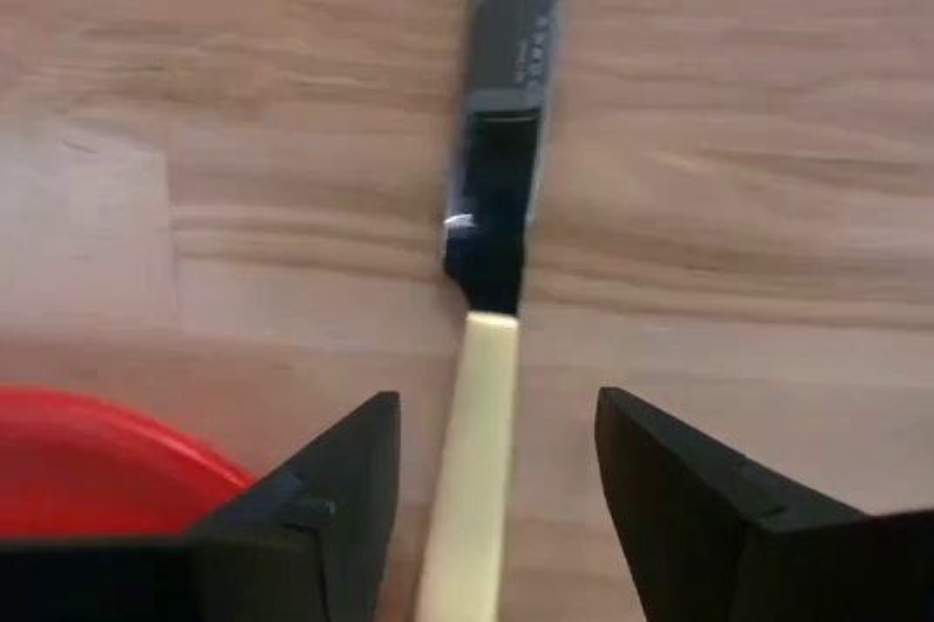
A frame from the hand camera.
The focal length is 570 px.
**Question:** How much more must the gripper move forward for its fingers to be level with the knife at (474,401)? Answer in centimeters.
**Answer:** 1

